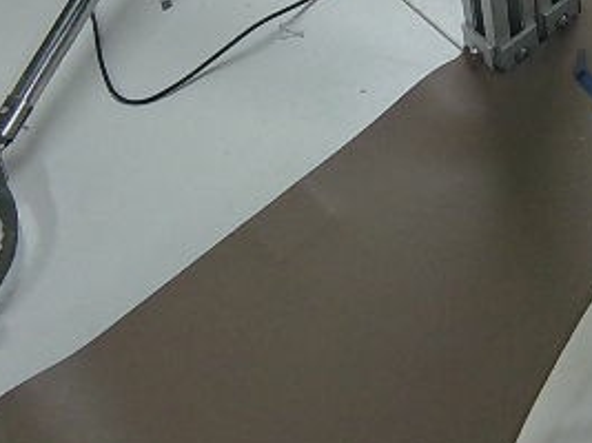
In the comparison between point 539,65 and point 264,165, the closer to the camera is point 539,65.
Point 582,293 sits 0.513 m from the camera.
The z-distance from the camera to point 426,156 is 0.571 m.
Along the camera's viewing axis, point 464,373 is 0.510 m out.
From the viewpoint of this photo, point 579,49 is 0.578 m away.
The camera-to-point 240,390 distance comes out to 0.536 m.
